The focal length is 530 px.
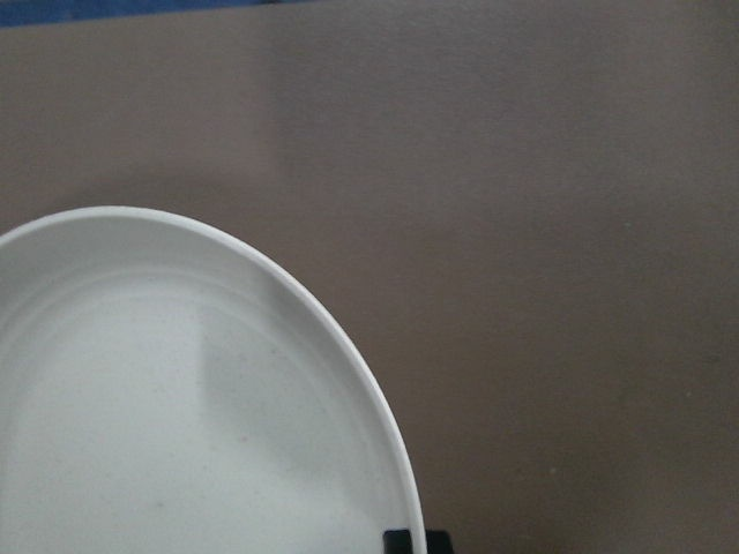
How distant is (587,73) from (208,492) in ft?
0.642

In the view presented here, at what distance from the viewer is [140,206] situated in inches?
7.81

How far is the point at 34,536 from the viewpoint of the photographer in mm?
192

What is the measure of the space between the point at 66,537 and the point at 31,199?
125mm

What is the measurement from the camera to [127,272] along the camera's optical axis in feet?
0.604

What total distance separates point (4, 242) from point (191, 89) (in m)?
0.082

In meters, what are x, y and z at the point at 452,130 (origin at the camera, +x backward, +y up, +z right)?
(-0.188, 0.051, 0.029)

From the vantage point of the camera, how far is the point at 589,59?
18.4 cm

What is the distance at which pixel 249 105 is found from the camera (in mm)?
194

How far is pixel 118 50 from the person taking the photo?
0.197 metres

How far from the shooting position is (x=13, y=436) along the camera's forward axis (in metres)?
0.194

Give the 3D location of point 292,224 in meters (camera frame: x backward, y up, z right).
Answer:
(-0.194, 0.018, -0.028)

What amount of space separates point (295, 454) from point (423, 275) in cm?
7.6

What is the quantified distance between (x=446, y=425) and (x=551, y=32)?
0.468 feet

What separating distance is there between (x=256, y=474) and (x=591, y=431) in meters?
0.118

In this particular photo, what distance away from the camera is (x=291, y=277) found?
0.184m

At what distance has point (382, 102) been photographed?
19.0 cm

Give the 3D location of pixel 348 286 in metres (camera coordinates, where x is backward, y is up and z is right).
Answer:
(-0.193, -0.004, -0.008)
